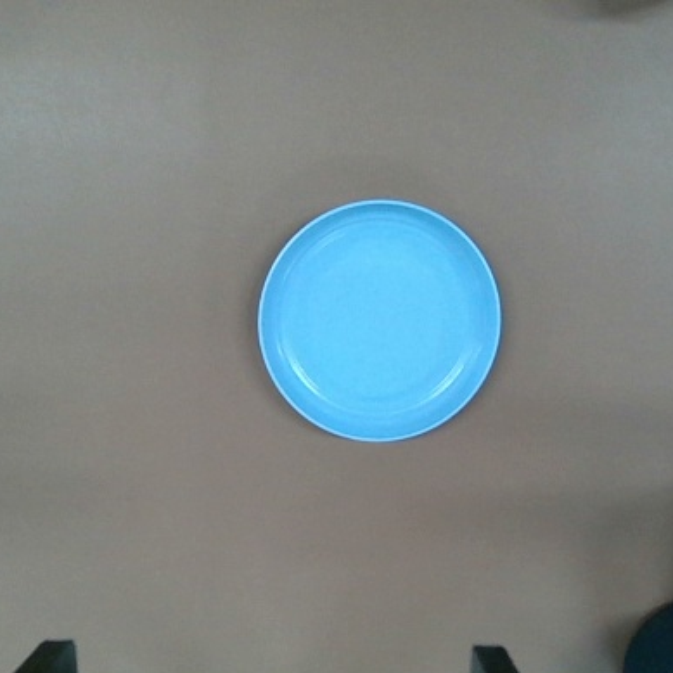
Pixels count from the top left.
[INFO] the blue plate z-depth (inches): 22
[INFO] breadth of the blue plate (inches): 8
